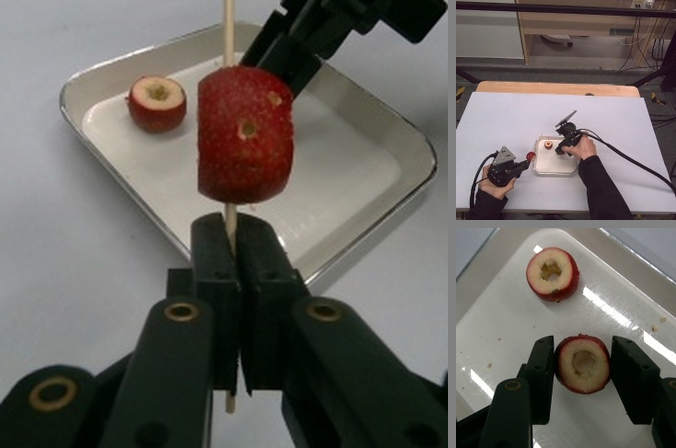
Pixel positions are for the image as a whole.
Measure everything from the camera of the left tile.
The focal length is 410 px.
In camera coordinates, the red fruit near (247, 137) has a depth of 8.4 cm.
The camera is separated from the spot at (391, 98) by 27.1 cm.
The distance between the lens and the spot at (342, 56) is 29.0 cm.
Of the spot at (303, 349) and the spot at (334, 223), the one in front from the camera's view is the spot at (303, 349).
